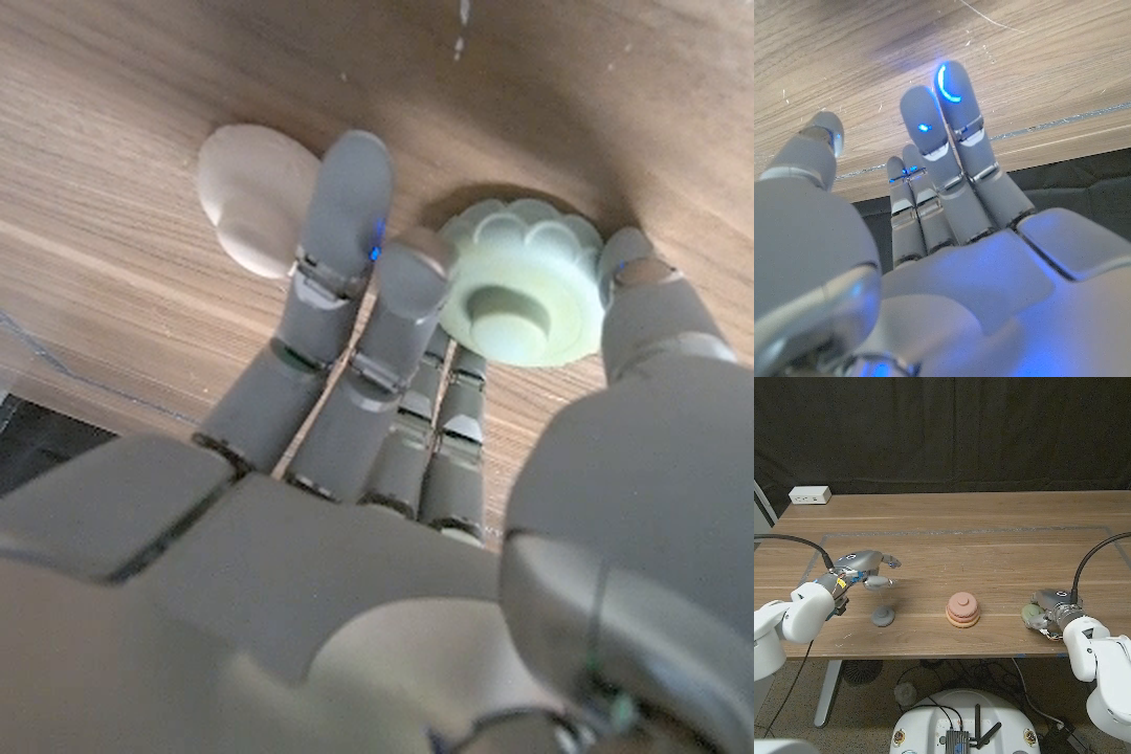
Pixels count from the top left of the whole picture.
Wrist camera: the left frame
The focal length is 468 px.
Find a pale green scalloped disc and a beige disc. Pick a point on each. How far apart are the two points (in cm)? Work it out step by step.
Pale green scalloped disc: pixel (523, 289), depth: about 12.8 cm
Beige disc: pixel (255, 200), depth: about 13.9 cm
Gap across the image: about 8.2 cm
Depth gap = 13.9 - 12.8 = 1.1 cm
Straight-line distance = sqrt(gap across the image^2 + depth gap^2) = sqrt(8.2^2 + 1.1^2) = 8.3 cm
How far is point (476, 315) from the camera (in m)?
0.134
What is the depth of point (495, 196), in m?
0.132
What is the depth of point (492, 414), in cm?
25.5
